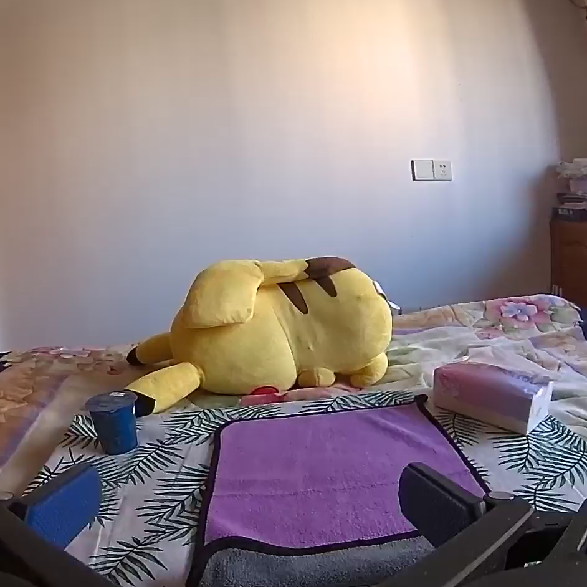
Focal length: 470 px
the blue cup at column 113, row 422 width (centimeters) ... 5.8
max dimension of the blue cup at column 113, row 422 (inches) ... 3.2
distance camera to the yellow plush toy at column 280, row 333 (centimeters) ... 77.5
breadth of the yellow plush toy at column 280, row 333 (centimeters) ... 21.5
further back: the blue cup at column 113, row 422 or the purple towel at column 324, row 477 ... blue cup
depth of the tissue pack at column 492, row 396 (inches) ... 21.5
